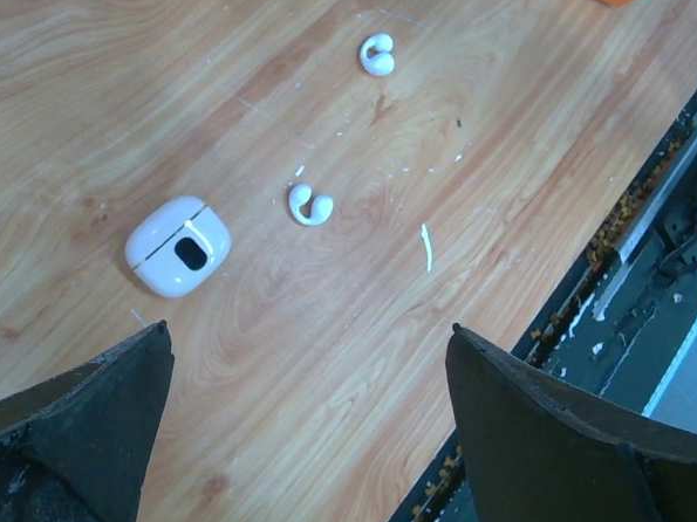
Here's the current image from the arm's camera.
fingertip approach distance the cream charging case at pixel (178, 244) - 10.0 cm
the cream charging case at pixel (178, 244) left-right relation to gripper - Left
